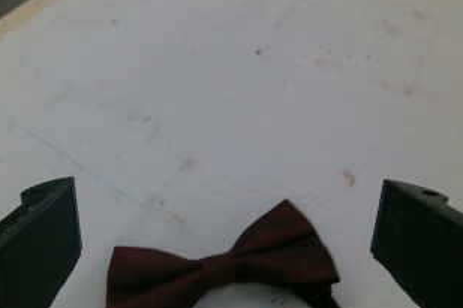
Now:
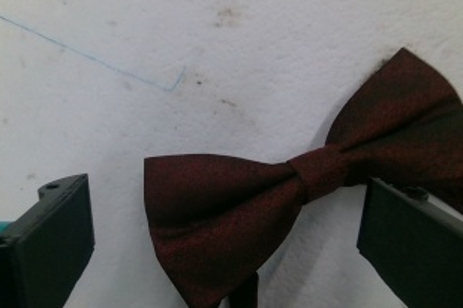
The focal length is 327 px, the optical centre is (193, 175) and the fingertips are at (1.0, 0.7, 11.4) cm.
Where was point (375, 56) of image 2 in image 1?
[275, 201]
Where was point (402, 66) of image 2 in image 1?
[283, 210]
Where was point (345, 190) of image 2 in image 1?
[240, 286]
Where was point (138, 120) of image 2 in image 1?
[118, 222]
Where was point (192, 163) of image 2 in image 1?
[142, 253]
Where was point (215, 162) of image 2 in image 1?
[155, 254]
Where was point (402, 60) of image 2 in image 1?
[283, 206]
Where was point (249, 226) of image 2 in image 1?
[166, 297]
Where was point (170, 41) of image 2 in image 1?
[149, 174]
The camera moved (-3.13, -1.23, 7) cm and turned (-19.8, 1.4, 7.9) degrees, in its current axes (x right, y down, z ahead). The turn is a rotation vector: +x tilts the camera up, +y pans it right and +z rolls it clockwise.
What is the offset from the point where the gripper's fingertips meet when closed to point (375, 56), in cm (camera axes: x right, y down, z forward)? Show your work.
Same point in image 1: (275, 201)
Lens distortion: small
Without the rotation = (275, 201) rotated by (19.8, -1.4, -7.9) degrees = (264, 75)
Parallax in x = 264 - 375 = -111 px
Pixels from centre = 264 - 193 = 71 px
Depth = (focal length * move right - pixels from centre * move ahead) / parallax = (327 * (-3.13) - 71 * 7) / (-111) = (-1023.51 - 497) / (-111) = -1520.51 / (-111) = 13.7 cm
Right of the camera = (x - centre x) * depth / focal length = (375 - 193) * 13.7 / 327 = 7.6 cm
Down from the camera = (y - centre y) * depth / focal length = (56 - 175) * 13.7 / 327 = -5.0 cm
Offset = (right, down, depth) - fingertips = (7.6, -5.0, 13.7) - (1.0, 0.7, 11.4) = (6.6, -5.7, 2.3) cm
Between the fingers? no
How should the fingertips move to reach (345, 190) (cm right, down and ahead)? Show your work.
Same point in image 1: (240, 286)
Lens distortion: small
Without the rotation = (240, 286) rotated by (19.8, -1.4, -7.9) degrees = (236, 163)
Parallax in x = 236 - 345 = -109 px
Pixels from centre = 236 - 193 = 43 px
Depth = (focal length * move right - pixels from centre * move ahead) / parallax = (327 * (-3.13) - 43 * 7) / (-109) = (-1023.51 - 301) / (-109) = -1324.51 / (-109) = 12.2 cm
Right of the camera = (x - centre x) * depth / focal length = (345 - 193) * 12.2 / 327 = 5.7 cm
Down from the camera = (y - centre y) * depth / focal length = (190 - 175) * 12.2 / 327 = 0.6 cm
Offset = (right, down, depth) - fingertips = (5.7, 0.6, 12.2) - (1.0, 0.7, 11.4) = (4.7, -0.1, 0.8) cm
Between the fingers? maybe
